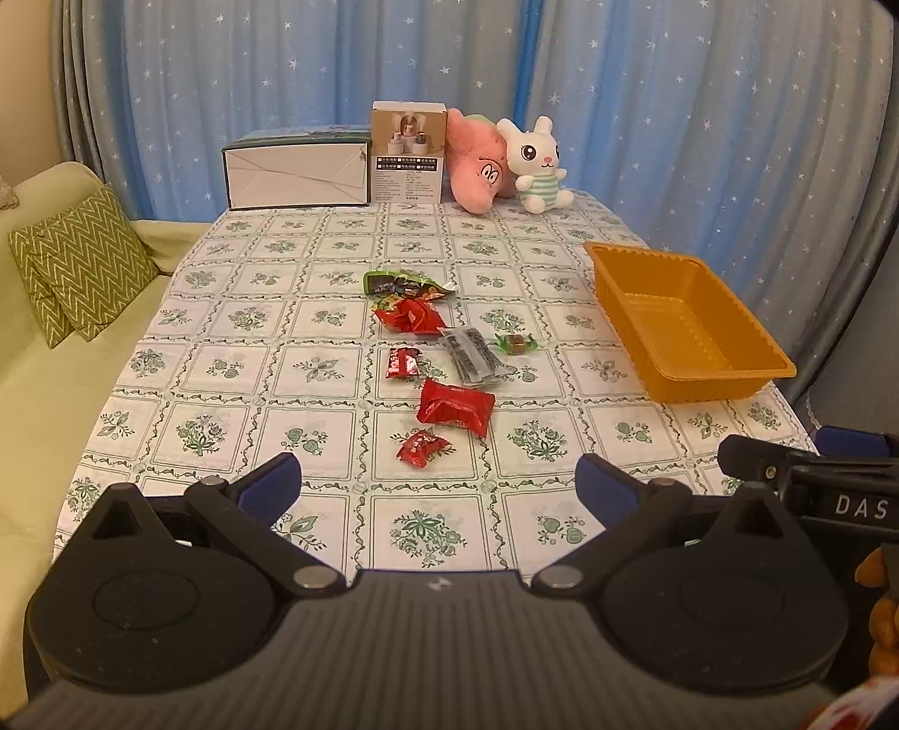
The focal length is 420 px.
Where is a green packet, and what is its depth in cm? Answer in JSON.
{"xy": [410, 284], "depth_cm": 49.6}
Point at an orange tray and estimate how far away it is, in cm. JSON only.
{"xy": [691, 338], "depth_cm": 50.4}
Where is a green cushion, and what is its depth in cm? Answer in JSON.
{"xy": [89, 254], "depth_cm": 86.7}
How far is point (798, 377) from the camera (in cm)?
105.6
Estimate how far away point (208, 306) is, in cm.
47.2
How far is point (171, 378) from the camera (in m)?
0.376
